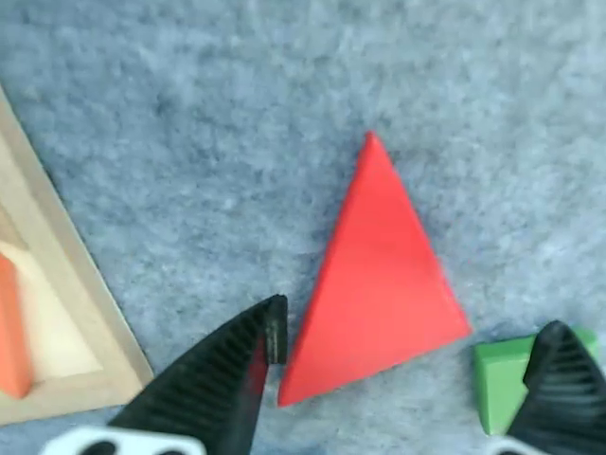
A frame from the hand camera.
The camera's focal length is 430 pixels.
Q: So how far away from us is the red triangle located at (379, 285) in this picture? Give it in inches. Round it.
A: 5 in
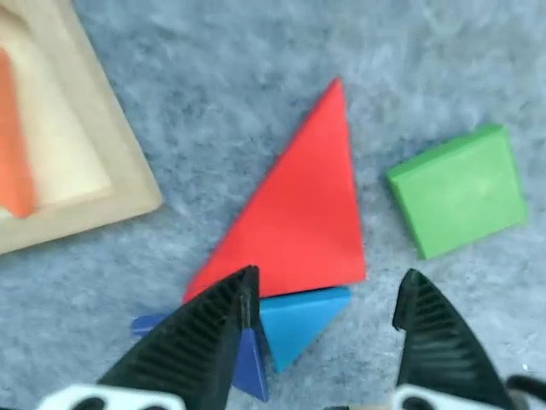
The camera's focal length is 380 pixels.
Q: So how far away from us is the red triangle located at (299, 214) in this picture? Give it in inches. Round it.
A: 5 in
